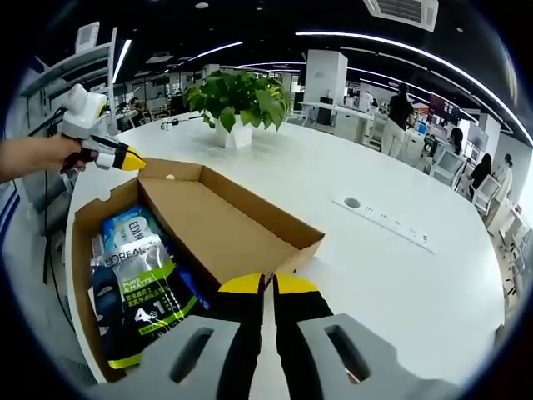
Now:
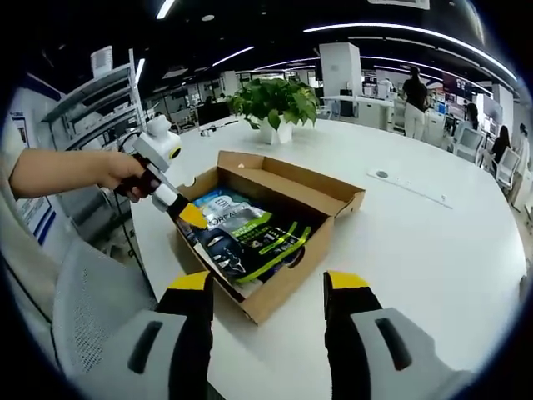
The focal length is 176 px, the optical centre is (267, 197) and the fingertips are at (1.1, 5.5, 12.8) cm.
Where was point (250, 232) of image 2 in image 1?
[140, 291]
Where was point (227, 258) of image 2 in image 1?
[107, 325]
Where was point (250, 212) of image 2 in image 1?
[155, 254]
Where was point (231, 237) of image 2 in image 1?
[120, 292]
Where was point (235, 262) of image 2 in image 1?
[112, 335]
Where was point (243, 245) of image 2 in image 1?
[126, 311]
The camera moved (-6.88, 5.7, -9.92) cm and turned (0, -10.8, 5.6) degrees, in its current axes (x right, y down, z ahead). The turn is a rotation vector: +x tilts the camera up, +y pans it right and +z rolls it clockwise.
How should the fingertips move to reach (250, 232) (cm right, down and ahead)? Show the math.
In image 1: (140, 291)
Lens distortion: too large to triangulate
Estimated depth ≈ 24.7 cm
Right of the camera ≈ -2.5 cm
Down from the camera ≈ 5.1 cm
From the fingertips = (right, down, depth) − fingertips = (-2.5, 5.1, 24.7) − (1.1, 5.5, 12.8) = (-3.6, -0.4, 11.9) cm
Between the fingers? no
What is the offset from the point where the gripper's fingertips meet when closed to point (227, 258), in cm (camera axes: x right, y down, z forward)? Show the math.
In image 1: (107, 325)
Lens distortion: too large to triangulate
Estimated depth ≈ 20.3 cm
Right of the camera ≈ -4.9 cm
Down from the camera ≈ 7.6 cm
From the fingertips = (right, down, depth) − fingertips = (-4.9, 7.6, 20.3) − (1.1, 5.5, 12.8) = (-6.0, 2.1, 7.5) cm
Between the fingers? no
